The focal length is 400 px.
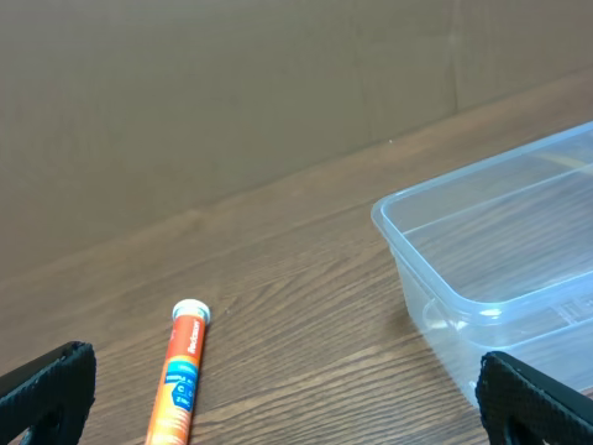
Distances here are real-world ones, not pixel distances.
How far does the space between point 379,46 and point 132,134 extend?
0.369m

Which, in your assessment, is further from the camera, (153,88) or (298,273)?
(153,88)

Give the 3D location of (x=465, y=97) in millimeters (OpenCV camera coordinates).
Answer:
(265, -197, 636)

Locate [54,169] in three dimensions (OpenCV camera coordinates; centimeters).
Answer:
(-33.8, -7.3, 54.9)

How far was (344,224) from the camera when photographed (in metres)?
0.462

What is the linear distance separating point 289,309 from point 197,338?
85 millimetres

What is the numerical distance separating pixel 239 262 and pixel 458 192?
25.4 centimetres

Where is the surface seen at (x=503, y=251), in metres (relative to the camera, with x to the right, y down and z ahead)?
(0.181, 0.025, 0.354)

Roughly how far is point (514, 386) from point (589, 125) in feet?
0.952

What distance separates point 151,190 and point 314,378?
0.409 metres

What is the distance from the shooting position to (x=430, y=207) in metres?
0.292

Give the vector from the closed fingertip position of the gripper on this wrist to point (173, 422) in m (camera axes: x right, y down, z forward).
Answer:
(-0.080, 0.101, 0.171)

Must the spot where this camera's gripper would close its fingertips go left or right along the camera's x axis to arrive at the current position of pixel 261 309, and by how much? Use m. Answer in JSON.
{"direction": "left", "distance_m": 0.030}

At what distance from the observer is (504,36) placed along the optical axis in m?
0.606

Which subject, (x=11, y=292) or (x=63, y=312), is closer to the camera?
(x=63, y=312)

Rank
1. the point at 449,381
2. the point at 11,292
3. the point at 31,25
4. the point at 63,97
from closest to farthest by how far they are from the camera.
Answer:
the point at 449,381 → the point at 31,25 → the point at 63,97 → the point at 11,292

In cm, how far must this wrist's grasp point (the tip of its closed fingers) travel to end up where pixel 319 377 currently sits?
21.6

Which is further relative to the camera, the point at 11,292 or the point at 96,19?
the point at 11,292

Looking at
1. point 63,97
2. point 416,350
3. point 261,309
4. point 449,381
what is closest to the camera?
point 449,381

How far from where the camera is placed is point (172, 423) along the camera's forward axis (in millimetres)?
266

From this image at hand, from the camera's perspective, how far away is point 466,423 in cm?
23.9

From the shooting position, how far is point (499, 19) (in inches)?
23.33

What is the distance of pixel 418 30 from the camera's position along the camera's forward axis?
22.59 inches

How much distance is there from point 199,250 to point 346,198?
19.8 centimetres

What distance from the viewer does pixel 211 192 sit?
0.614 metres

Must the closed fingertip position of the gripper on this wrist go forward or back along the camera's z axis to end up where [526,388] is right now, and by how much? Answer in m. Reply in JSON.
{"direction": "back", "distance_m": 0.017}

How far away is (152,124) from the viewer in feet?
1.805
